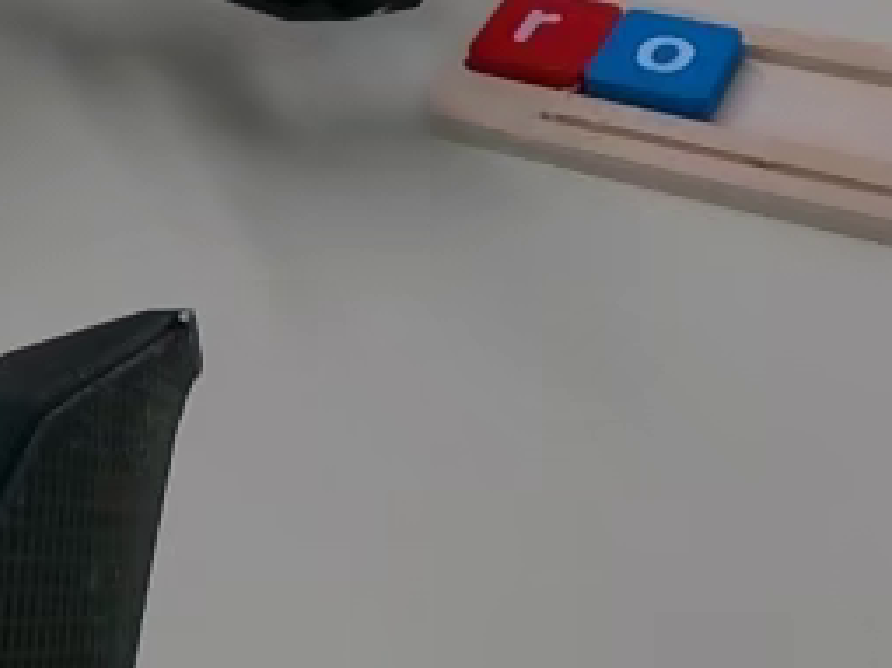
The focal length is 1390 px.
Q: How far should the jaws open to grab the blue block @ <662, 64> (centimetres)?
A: 3.2 centimetres.
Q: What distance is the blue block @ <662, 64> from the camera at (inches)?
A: 12.9 inches.
